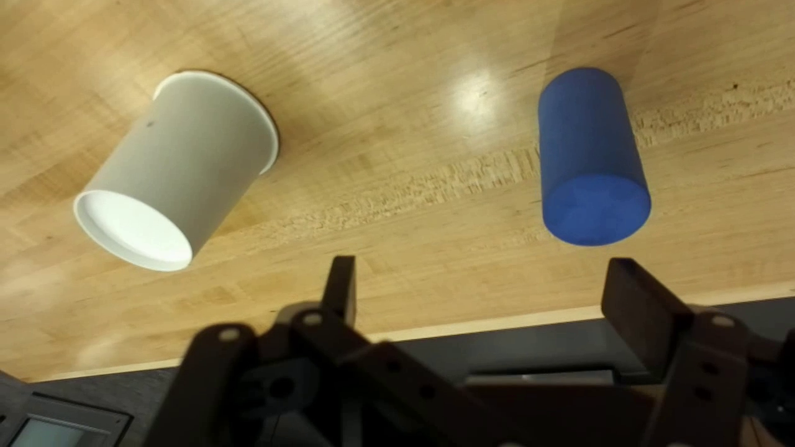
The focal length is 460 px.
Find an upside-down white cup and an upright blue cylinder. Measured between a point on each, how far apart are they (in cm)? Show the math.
Upside-down white cup: pixel (180, 161), depth ≈ 21.8 cm
Upright blue cylinder: pixel (587, 149), depth ≈ 16.6 cm
Difference across the image ≈ 17.3 cm
Depth difference = 21.8 - 16.6 = 5.2 cm
Straight-line distance = sqrt(difference across the image^2 + depth difference^2) = sqrt(17.3^2 + 5.2^2) = 18.1 cm
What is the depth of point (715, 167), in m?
0.228
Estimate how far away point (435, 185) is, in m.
0.276
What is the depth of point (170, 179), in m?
0.211
